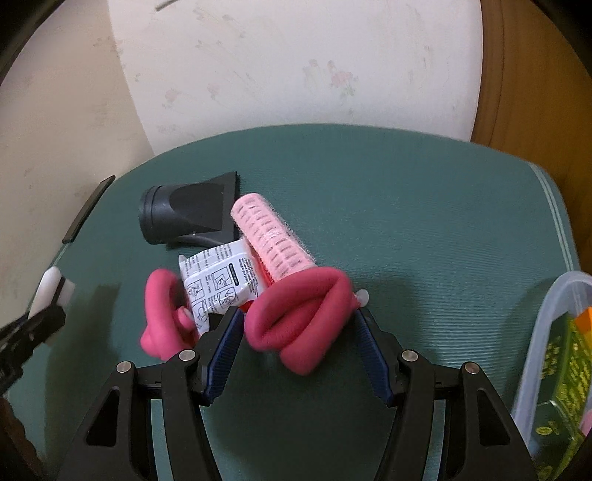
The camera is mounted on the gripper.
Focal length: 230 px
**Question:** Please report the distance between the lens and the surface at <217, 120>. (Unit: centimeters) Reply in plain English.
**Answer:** The camera is separated from the surface at <217, 120> by 43.3 centimeters.

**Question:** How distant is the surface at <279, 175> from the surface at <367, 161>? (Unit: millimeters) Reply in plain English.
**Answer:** The surface at <367, 161> and the surface at <279, 175> sit about 75 millimeters from each other.

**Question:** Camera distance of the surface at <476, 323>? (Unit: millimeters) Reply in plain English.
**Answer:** The camera is separated from the surface at <476, 323> by 106 millimeters.

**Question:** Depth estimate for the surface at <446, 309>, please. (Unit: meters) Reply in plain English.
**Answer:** In this image, the depth of the surface at <446, 309> is roughly 0.116 meters.

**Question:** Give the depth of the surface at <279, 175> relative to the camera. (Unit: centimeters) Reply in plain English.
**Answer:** The range from the camera to the surface at <279, 175> is 18.6 centimeters.

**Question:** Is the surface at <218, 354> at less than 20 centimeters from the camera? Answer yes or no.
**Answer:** Yes.

